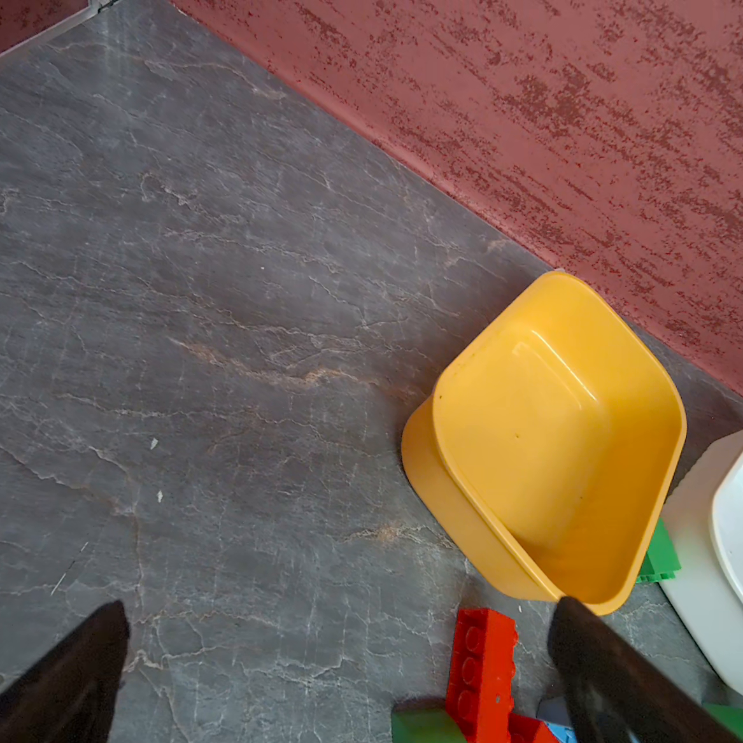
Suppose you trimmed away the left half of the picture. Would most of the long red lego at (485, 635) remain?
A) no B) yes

B

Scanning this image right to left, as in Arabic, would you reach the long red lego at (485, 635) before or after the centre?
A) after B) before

B

